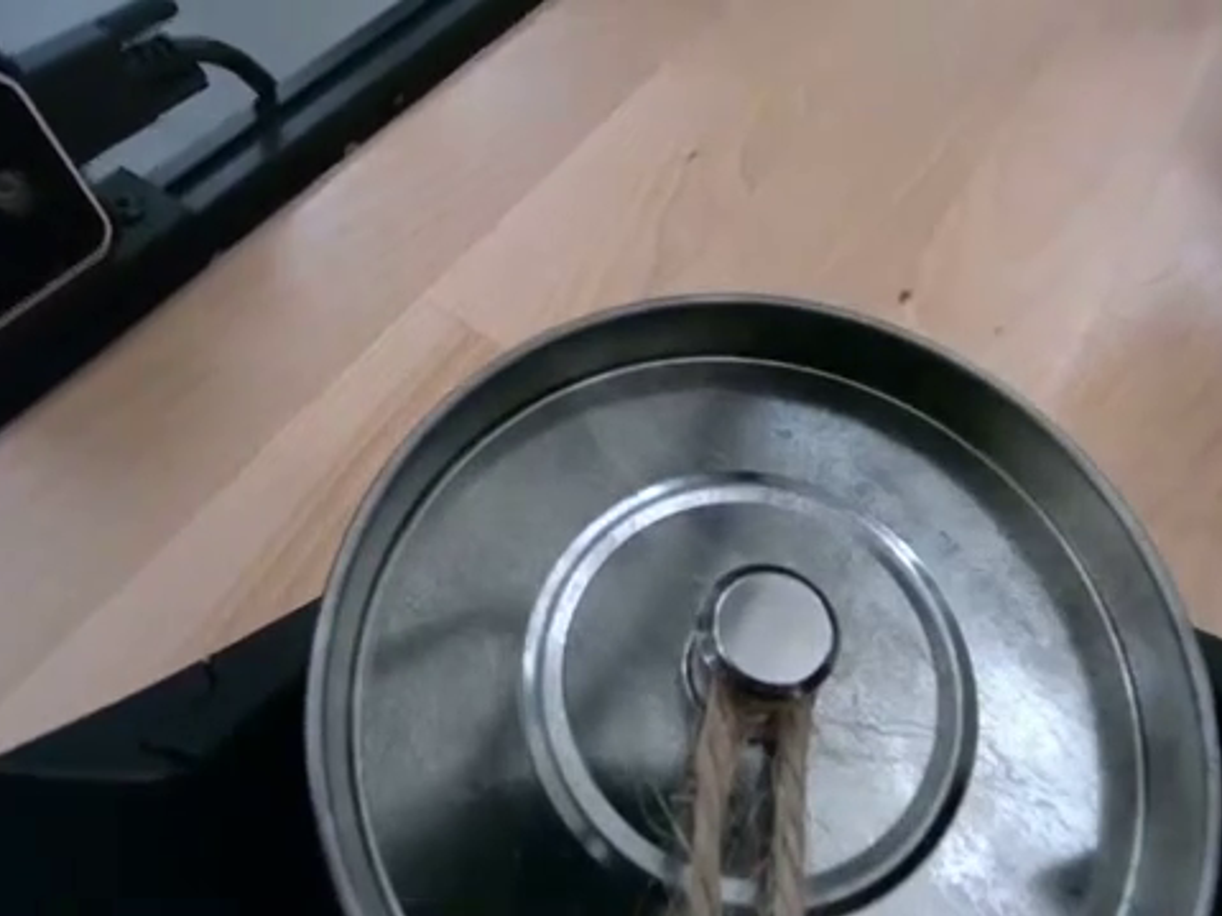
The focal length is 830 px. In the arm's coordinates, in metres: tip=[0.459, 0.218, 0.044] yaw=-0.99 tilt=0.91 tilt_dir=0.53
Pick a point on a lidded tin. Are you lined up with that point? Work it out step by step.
Lidded tin: at (764, 636)
Where the gripper would land if lowered straight down: (725, 597)
Error right in the image ≈ -0.002 m
Error up in the image ≈ -0.016 m
Image right, in the arm's axes = (cos(yaw), sin(yaw)) = (cos(-0.99), sin(-0.99)) = (0.549, -0.836)
Image up, in the arm's axes = (-sin(yaw), cos(yaw)) = (0.836, 0.549)
Move = error right × image right + error up × image up = -0.002 × (0.549, -0.836) + (-0.016) × (0.836, 0.549) = (-0.014, -0.007) m
Goal = tip + move = (0.459, 0.218) + (-0.014, -0.007) = (0.445, 0.211) m
Length of the move = √((-0.014)² + (-0.007)²) = 0.016 m
Lined up (within 0.02 m)? 0.016 < 0.02, so yes
